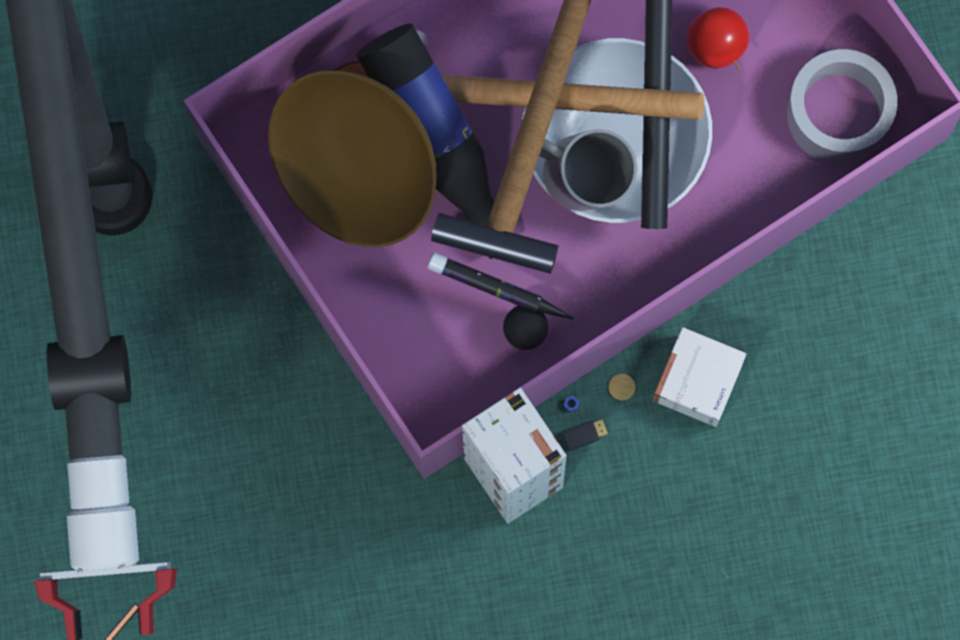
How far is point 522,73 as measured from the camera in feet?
10.363

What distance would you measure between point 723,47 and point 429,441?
46.4cm

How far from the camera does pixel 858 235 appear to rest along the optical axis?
312.6cm

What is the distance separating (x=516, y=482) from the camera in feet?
9.490

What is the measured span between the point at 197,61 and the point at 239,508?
43.7 cm

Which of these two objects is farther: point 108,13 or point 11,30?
point 108,13

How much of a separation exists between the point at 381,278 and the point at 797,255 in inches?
15.56

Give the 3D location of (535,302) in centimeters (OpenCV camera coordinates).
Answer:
(5.2, -1.6, 306.0)

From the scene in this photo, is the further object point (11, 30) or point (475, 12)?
point (475, 12)

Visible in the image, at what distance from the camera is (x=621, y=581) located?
3061 millimetres

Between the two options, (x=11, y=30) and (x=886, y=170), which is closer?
(x=11, y=30)

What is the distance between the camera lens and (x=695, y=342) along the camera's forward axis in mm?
3066

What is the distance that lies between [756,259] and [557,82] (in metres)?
0.265

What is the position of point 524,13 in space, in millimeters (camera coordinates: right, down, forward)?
(43, -295, 3171)

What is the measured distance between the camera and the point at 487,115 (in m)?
3.150

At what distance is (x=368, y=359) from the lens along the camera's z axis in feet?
10.179

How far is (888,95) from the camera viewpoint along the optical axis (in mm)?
3102
